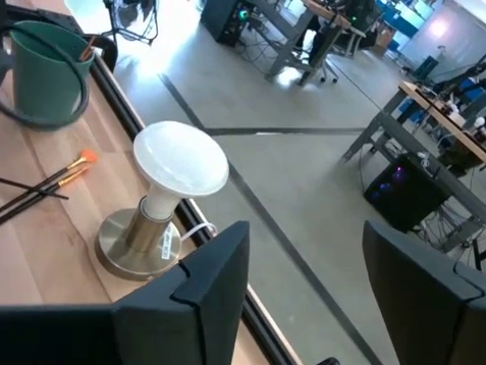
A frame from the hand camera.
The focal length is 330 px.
From which side should air be blown at the thin brush shaft at (61, 172) to move it away from the photo's middle, right or left? Answer: Right.
Suppose a grasp at the current spot misses the thin brush shaft at (61, 172). Seen from the camera, which side of the empty grasp is the thin brush shaft at (61, 172) on, right or left? Answer: Left.
Which direction of camera yaw, left or right, would take the green cup at (45, 81) farther from the middle of the image? Answer: Right.
With pixel rows counted downward from the top edge, which has the larger row number, the thin brush shaft at (61, 172) or the green cup at (45, 81)? Answer: The thin brush shaft.
If the camera swivels sideways, in which direction, right or left, is the green cup at (45, 81) lost before it is ever centred? Answer: Right.
